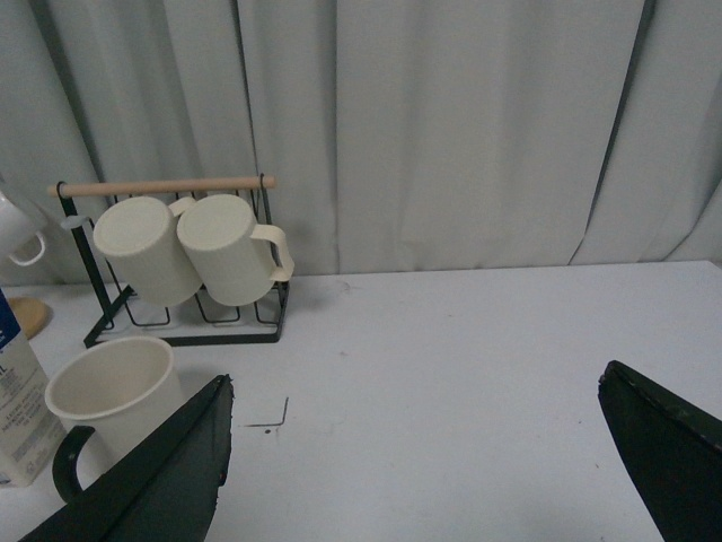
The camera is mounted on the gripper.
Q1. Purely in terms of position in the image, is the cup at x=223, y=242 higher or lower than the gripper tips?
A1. Higher.

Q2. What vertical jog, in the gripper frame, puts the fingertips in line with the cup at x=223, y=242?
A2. Down 11.5 centimeters.

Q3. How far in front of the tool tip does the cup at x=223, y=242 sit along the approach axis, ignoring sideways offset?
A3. Roughly 30.9 centimeters.

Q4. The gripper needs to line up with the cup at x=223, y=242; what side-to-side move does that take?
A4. Left 14.0 centimeters.

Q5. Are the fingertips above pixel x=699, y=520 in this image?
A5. Yes.

